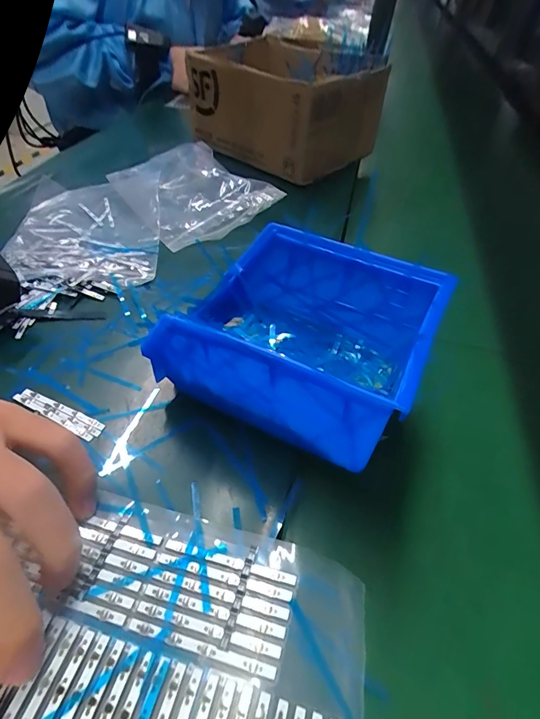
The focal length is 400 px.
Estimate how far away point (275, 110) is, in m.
0.460
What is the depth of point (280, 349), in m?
0.196
